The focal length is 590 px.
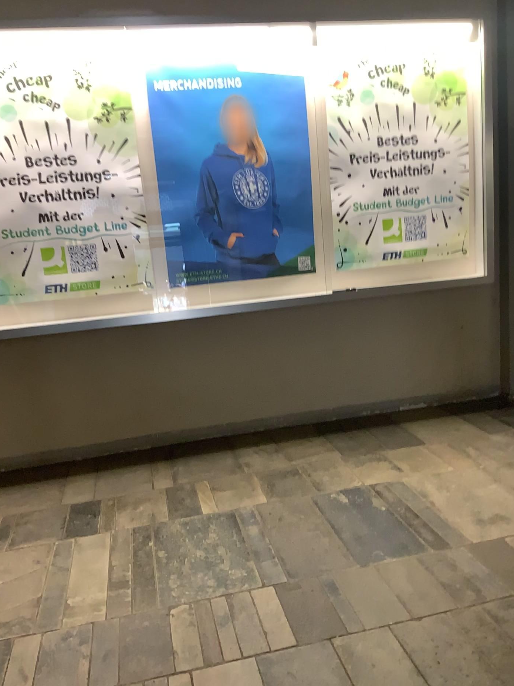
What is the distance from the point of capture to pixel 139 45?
2919mm

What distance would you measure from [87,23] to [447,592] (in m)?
2.88

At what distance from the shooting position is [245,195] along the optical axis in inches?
126

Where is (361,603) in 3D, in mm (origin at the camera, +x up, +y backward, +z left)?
(-809, -1852, -326)

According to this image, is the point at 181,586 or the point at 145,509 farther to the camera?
the point at 145,509

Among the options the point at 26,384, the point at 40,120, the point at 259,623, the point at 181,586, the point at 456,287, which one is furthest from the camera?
the point at 456,287

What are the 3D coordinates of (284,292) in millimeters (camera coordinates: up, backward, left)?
(282, -3306, -152)

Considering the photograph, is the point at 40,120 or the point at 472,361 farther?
the point at 472,361

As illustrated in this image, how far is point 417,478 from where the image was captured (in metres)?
2.67

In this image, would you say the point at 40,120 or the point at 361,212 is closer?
the point at 40,120

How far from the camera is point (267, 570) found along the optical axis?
2073 millimetres

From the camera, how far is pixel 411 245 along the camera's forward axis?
11.3ft

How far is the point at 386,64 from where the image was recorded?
322 cm

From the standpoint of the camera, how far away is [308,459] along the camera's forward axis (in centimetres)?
300

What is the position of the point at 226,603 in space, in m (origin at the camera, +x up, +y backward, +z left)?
(-0.83, -1.91, 0.10)

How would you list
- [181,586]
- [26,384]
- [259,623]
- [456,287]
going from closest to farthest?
[259,623] < [181,586] < [26,384] < [456,287]

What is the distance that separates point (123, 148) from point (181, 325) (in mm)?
978

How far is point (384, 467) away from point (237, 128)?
189 cm

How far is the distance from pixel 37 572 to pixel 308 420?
178cm

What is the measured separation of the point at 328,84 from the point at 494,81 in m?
1.00

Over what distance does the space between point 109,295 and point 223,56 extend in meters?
1.37

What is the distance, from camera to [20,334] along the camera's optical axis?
9.78 ft

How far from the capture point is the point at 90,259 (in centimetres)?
307
